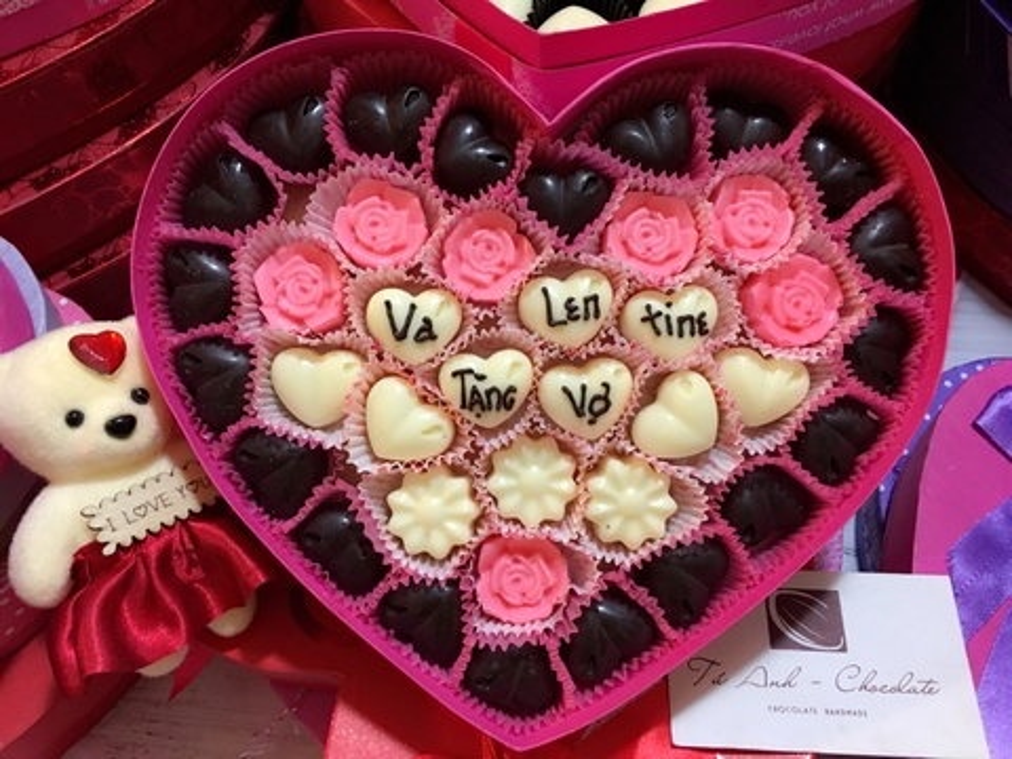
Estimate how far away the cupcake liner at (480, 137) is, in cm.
25.6
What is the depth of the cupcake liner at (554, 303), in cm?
25.5
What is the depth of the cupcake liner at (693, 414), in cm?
23.4
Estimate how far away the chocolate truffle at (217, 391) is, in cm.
23.6
